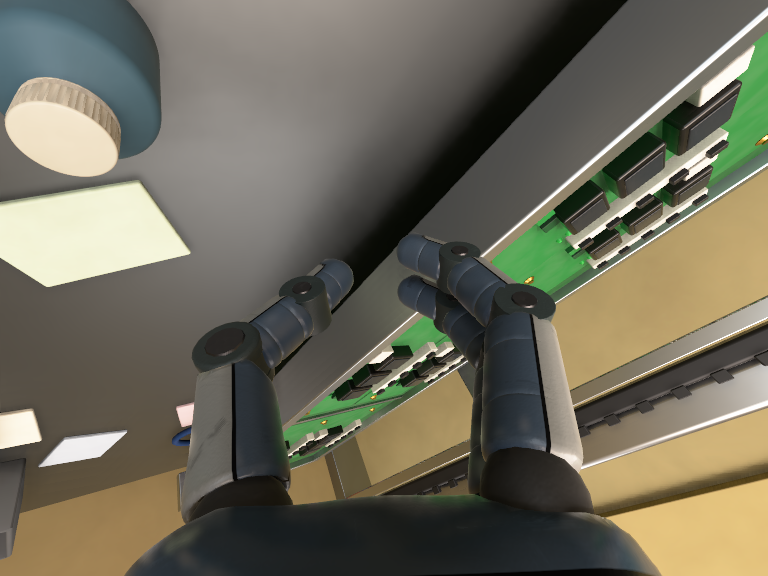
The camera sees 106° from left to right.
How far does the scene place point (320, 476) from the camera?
7.821 ft

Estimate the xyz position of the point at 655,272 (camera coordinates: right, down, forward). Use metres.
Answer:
(1.177, -0.067, 1.265)

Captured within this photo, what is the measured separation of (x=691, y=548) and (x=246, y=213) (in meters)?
1.82

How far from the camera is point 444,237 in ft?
1.06

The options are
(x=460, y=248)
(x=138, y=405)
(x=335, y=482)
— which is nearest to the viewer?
(x=460, y=248)

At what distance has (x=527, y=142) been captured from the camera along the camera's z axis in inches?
10.76

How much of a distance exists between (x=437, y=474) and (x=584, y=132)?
960 millimetres

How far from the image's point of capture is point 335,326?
0.43 meters

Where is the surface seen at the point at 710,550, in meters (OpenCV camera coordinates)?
(1.168, 0.939, 1.044)

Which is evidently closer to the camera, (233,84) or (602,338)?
(233,84)

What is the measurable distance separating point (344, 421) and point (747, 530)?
1.44m

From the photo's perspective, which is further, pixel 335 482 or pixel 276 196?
pixel 335 482

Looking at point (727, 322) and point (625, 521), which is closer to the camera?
point (727, 322)

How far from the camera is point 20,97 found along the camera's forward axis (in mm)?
118

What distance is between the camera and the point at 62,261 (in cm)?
29.3

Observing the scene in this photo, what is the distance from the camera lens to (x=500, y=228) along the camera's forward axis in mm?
281

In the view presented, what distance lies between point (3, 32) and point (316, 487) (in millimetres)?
2790

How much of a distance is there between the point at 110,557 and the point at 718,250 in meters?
3.12

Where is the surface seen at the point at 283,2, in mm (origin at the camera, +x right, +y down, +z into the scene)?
(-74, -211, 215)

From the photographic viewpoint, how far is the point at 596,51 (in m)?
0.24

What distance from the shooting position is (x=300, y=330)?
91 millimetres

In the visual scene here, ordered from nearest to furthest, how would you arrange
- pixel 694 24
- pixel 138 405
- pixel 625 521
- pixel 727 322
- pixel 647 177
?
pixel 694 24
pixel 647 177
pixel 727 322
pixel 138 405
pixel 625 521

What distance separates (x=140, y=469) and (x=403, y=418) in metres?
1.52
